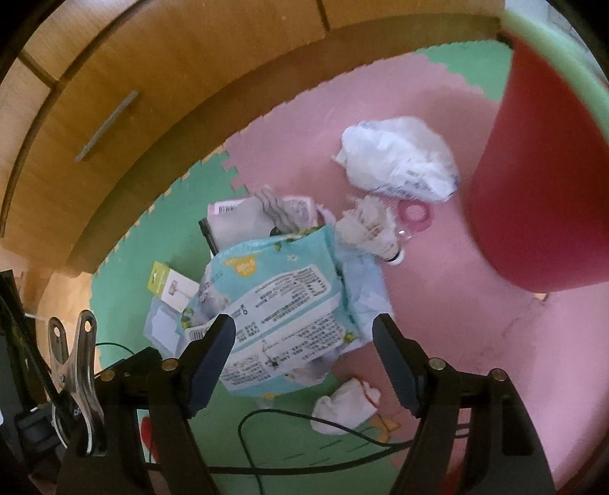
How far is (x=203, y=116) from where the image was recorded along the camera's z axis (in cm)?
31.9

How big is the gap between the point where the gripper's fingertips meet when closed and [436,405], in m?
0.088

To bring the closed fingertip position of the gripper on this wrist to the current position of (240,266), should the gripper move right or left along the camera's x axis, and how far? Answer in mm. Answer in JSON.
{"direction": "left", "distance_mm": 62}

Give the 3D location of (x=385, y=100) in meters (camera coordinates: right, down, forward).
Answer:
(0.141, -0.269, 0.326)

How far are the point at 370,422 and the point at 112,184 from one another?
509 mm

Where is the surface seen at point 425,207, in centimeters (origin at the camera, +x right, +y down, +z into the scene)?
(14.4, -5.7, 24.9)

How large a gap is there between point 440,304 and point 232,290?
217 millimetres

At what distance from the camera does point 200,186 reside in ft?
1.236

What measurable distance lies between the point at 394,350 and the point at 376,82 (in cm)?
46.7

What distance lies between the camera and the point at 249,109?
1.181ft

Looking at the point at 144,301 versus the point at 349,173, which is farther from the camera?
the point at 144,301

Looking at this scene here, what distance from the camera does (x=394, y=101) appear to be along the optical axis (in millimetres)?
321

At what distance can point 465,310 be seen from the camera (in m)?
0.210

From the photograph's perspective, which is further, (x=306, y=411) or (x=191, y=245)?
(x=191, y=245)

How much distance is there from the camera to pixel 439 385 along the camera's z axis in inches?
2.24

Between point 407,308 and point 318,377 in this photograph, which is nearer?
point 318,377

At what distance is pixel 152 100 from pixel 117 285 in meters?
0.378

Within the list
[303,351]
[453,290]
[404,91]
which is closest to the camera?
[303,351]

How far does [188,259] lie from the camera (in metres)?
0.336

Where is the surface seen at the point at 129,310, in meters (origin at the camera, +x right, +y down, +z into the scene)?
(-0.341, 0.106, 0.352)

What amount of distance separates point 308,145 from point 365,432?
0.398m

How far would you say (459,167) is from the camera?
0.845ft

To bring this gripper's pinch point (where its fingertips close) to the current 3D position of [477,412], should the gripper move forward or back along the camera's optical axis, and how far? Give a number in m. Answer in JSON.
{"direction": "back", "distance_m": 0.079}

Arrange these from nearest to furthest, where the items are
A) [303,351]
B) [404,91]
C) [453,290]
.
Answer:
[303,351]
[453,290]
[404,91]

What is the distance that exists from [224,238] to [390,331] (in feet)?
0.637

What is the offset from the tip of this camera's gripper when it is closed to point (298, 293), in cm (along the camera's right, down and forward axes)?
(-0.7, -0.4, 7.0)

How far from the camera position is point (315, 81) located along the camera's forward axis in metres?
0.367
